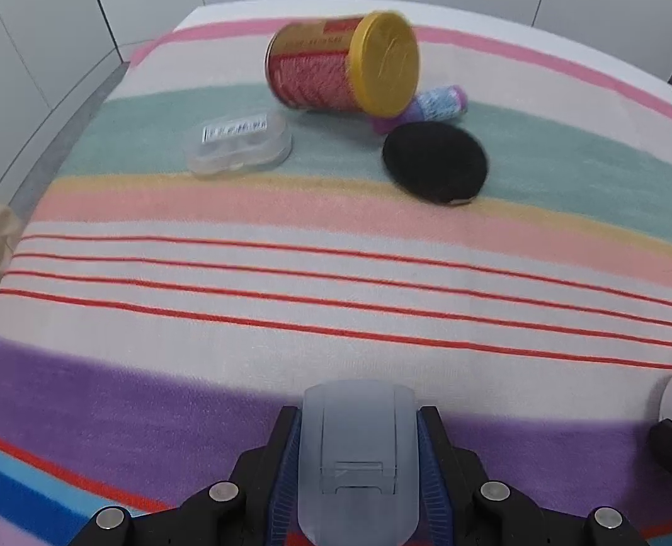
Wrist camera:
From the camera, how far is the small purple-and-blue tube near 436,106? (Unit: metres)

approx. 0.195 m

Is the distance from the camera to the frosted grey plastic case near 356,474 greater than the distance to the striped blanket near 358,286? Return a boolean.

false

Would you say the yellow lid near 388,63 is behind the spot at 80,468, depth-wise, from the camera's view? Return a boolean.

true

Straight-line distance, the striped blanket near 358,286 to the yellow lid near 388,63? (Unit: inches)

approx. 4.2 in

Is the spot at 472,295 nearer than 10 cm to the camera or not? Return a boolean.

false

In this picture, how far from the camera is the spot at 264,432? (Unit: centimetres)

approx. 13.1 cm

